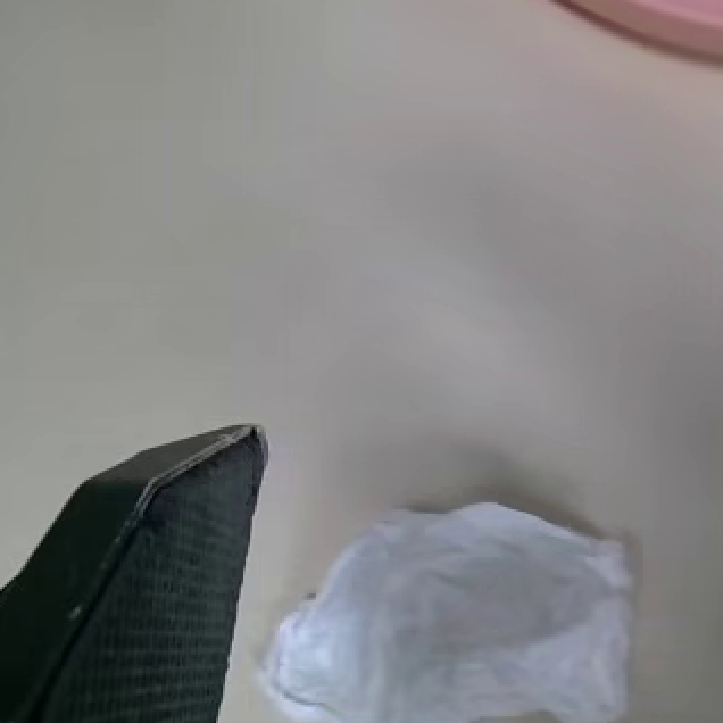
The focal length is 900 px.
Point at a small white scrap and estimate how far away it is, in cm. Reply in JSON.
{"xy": [480, 612], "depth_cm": 15.6}
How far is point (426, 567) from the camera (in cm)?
16.0
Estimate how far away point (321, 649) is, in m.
0.160
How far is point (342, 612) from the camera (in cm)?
16.2
